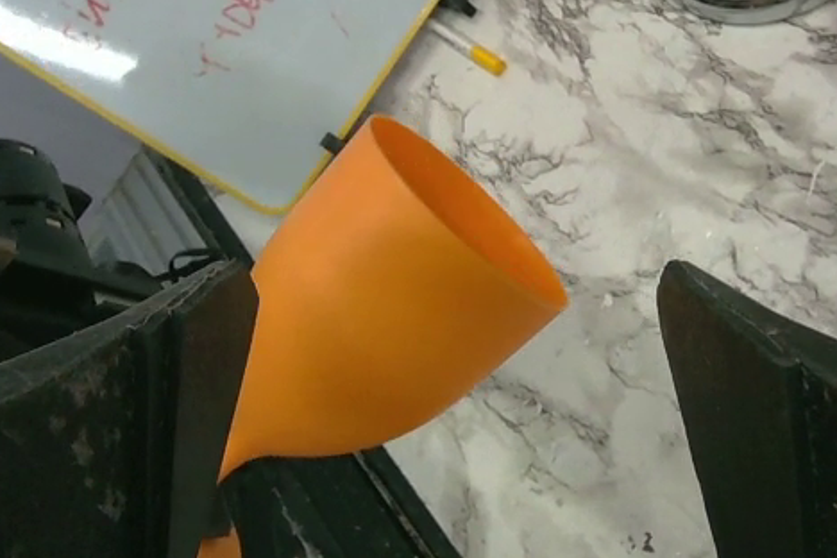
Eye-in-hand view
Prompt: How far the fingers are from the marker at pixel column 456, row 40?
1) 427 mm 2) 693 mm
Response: 1) 427 mm

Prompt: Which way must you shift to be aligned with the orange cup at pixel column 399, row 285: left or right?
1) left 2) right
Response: 1) left

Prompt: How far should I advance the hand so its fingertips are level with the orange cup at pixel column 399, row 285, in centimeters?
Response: 1.5 cm.

